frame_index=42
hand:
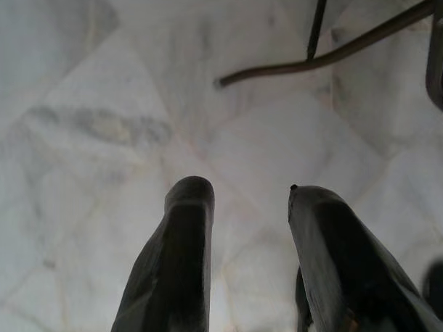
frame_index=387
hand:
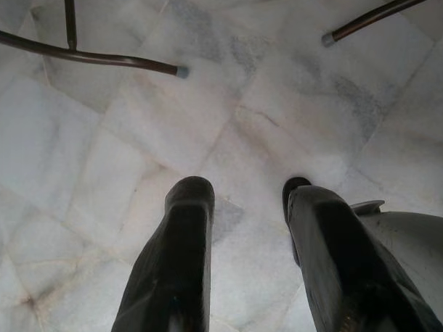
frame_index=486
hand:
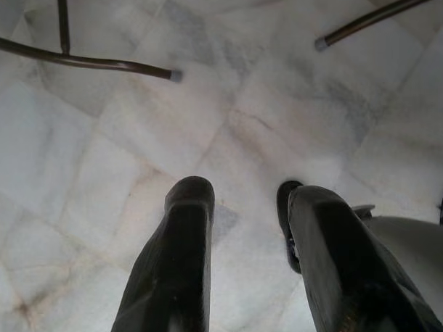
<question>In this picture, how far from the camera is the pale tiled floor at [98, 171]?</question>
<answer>27.0 inches</answer>
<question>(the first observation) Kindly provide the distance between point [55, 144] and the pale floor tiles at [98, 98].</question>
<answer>5.8 inches</answer>
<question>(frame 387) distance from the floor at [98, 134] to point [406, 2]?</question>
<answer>27.4 inches</answer>
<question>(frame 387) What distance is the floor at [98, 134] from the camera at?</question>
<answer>27.3 inches</answer>
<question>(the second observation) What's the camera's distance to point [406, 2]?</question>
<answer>21.7 inches</answer>
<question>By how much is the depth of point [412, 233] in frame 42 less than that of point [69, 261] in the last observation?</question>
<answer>3.7 inches</answer>
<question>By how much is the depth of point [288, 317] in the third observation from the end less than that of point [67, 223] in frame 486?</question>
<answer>3.8 inches</answer>
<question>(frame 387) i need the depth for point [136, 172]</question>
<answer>26.6 inches</answer>
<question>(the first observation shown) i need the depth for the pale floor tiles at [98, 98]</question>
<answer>28.4 inches</answer>
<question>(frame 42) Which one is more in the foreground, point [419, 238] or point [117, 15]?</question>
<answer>point [419, 238]</answer>
